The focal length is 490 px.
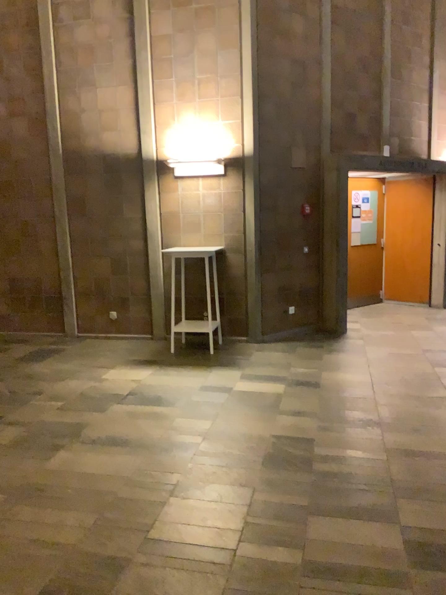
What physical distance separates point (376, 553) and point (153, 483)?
126cm

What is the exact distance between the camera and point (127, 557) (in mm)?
2225

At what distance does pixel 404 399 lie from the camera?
405 cm

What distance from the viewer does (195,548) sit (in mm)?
2291

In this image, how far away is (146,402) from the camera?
4125mm

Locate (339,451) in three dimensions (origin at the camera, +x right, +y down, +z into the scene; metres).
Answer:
(0.76, 1.04, 3.22)

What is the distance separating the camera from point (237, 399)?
4.15m

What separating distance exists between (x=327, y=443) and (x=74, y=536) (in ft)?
5.60

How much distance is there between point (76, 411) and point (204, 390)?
1094 mm

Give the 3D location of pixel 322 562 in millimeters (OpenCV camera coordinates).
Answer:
(446, 1199, 2182)

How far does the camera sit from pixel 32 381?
4.78m

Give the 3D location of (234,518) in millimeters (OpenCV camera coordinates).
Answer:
(64, 1163, 2527)

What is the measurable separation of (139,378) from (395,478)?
8.55 feet

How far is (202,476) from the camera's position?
2928 mm

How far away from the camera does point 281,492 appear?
2.75 m

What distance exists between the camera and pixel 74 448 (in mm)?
3316
